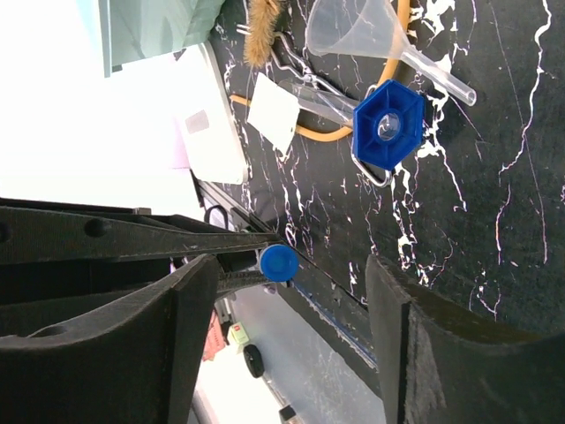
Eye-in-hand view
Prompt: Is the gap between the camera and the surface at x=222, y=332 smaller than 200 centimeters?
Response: yes

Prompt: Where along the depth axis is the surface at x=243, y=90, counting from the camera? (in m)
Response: ~0.494 meters

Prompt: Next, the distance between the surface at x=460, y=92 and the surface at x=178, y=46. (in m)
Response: ~0.396 meters

